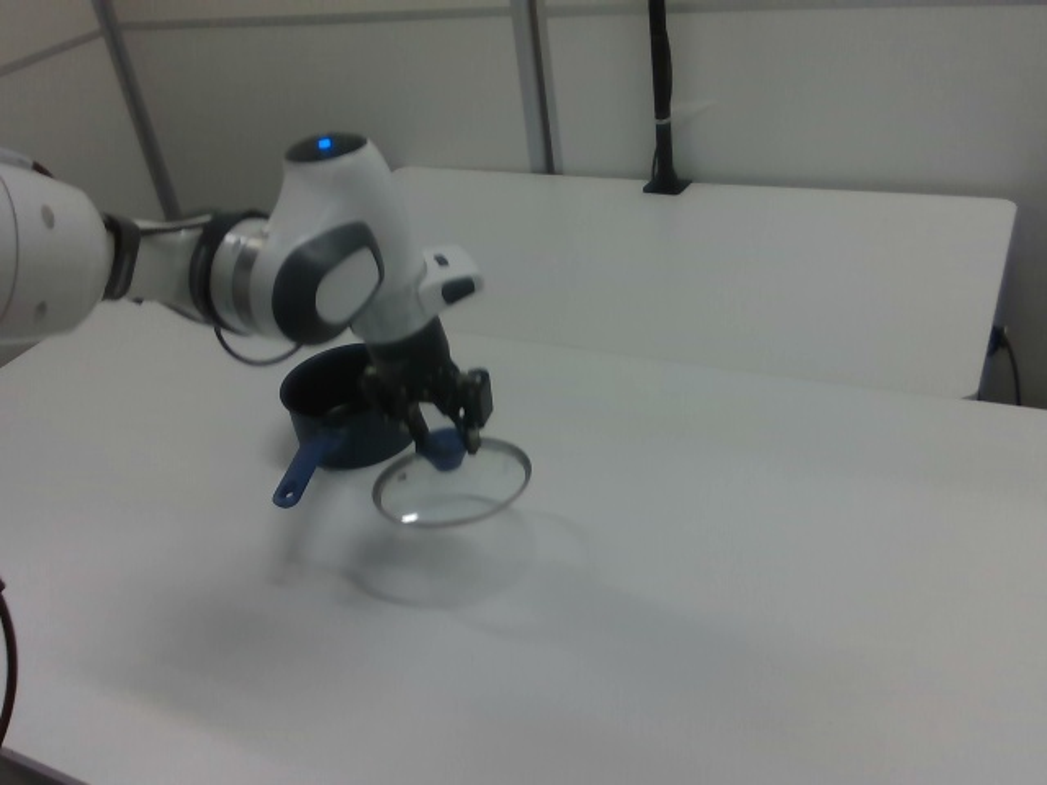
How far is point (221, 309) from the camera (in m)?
0.81
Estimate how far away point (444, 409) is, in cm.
98.1
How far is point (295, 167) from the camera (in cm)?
80.0
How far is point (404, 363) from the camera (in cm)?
92.7
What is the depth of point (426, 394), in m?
0.97
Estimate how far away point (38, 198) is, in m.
0.59
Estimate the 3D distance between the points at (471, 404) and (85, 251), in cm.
43.0
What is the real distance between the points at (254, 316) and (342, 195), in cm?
12.0
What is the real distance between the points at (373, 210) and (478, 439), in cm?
28.8
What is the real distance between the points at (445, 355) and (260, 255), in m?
0.23
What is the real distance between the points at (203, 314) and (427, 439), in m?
0.30
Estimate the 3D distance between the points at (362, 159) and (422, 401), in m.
0.27
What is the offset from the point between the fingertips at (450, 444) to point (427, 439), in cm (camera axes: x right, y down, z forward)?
-2.5, -0.5, 1.0
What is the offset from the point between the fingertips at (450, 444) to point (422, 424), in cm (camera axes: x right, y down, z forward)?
-2.9, -2.1, -0.1
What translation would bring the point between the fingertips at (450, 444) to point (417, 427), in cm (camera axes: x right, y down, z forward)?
-3.3, -1.8, -1.0
